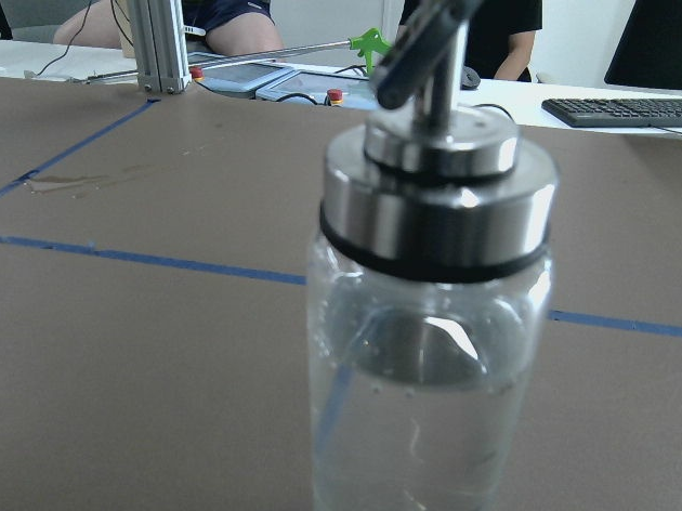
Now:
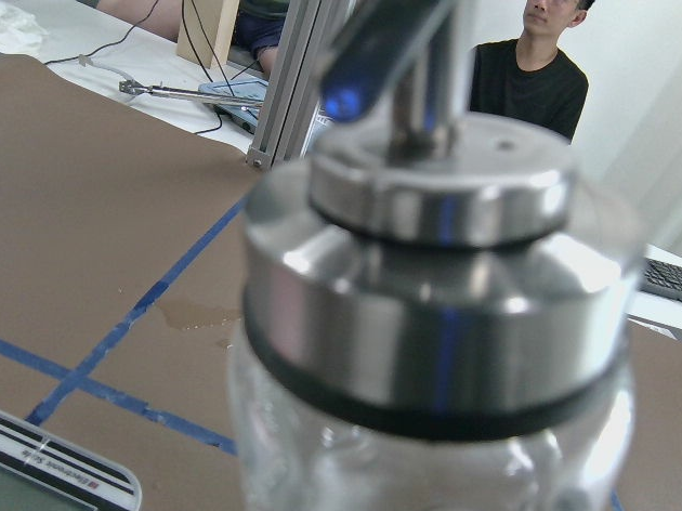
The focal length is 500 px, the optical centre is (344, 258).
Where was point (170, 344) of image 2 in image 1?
[30, 202]
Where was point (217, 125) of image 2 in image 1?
hidden
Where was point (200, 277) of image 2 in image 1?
[72, 163]
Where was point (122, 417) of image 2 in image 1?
out of view
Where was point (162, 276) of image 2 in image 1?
[38, 166]
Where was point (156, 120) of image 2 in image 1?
[63, 82]
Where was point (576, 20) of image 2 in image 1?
out of view
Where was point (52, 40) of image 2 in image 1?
[7, 72]
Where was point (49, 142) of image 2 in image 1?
out of view
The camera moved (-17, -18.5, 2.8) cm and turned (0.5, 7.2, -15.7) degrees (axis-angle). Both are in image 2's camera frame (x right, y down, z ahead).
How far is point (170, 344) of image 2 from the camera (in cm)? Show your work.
Match in image 1: (30, 202)
Lens distortion: small
Without the rotation = (30, 202) rotated by (-0.5, -7.2, 15.7) degrees = (-34, 102)
Disparity in y = 102 - 344 = -242 px
Pixels from centre = 102 - 258 = -156 px
Depth = (focal length * move down - pixels from centre * move ahead) / disparity = (500 * (-18.5) - (-156) * 2.8) / (-242) = (-9250 - (-436.8)) / (-242) = -8813.2 / (-242) = 36.4 cm
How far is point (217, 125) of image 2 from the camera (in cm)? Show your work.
Match in image 1: hidden, so can't triangulate
Depth ~ 95.0 cm
